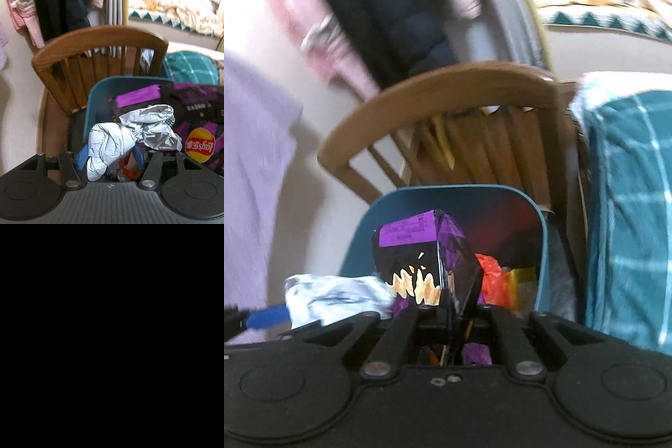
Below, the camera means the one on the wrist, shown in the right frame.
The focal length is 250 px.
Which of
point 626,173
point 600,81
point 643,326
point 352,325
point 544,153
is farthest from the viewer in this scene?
point 600,81

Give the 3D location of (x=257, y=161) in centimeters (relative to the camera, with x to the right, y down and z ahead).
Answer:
(-45.4, -15.4, 47.4)

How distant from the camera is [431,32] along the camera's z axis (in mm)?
587

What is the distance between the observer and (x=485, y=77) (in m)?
0.31

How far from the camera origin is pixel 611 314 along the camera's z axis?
29.6cm

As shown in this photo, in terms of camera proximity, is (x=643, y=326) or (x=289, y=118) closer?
(x=643, y=326)

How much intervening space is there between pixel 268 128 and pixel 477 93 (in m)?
0.50

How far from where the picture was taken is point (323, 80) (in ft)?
2.68

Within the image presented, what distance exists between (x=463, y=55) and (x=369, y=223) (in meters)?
1.13

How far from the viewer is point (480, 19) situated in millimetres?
885

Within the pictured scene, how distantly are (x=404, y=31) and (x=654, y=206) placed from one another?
68.5 centimetres

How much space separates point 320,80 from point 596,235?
1.04m

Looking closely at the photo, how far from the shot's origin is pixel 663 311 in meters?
0.23

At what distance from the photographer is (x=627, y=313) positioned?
0.905 ft

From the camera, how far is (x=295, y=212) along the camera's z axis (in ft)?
2.38

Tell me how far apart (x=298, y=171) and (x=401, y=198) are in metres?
0.64

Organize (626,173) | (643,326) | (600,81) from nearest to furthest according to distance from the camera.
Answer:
(643,326), (626,173), (600,81)

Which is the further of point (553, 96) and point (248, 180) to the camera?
point (248, 180)

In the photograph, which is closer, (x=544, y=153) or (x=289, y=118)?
(x=544, y=153)

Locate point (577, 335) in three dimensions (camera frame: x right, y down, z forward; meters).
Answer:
(0.042, 0.036, 0.070)

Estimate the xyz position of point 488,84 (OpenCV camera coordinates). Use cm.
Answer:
(5.6, -19.6, 31.8)

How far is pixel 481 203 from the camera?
0.27 metres

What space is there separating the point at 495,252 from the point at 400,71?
66.3 centimetres
